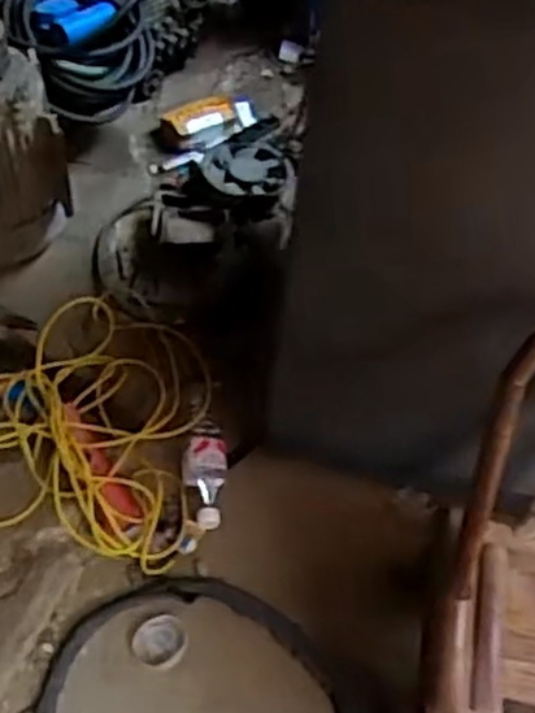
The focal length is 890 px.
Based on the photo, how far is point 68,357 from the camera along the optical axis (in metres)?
1.313

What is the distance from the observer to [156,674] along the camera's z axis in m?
1.175

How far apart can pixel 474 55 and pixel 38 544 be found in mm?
828

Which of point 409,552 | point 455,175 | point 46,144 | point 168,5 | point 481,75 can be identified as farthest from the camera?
point 168,5

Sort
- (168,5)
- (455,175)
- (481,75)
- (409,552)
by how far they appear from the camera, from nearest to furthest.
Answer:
1. (481,75)
2. (455,175)
3. (409,552)
4. (168,5)

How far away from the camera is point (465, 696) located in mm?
998

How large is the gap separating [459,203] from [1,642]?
76.1 centimetres

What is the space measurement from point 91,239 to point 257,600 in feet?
1.921

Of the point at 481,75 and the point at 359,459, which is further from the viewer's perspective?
the point at 359,459

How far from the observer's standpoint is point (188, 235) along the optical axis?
4.666 ft

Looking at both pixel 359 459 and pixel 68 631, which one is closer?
pixel 68 631

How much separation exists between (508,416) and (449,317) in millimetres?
160

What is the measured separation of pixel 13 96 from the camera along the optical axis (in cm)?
111.1

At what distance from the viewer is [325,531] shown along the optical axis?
1313 millimetres

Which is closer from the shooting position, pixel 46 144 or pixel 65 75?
pixel 46 144

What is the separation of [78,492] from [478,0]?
0.783 m

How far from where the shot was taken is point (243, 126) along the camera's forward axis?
152.7cm

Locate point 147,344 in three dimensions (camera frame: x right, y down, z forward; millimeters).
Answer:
(-180, -18, 1324)

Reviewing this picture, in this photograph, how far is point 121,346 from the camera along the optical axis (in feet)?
4.286

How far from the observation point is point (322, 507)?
133.5cm

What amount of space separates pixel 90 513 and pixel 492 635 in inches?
19.91

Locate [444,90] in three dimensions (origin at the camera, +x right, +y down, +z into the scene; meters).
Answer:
(0.162, -0.243, 0.809)

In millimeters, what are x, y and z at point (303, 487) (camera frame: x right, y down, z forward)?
(51, 191, 1342)
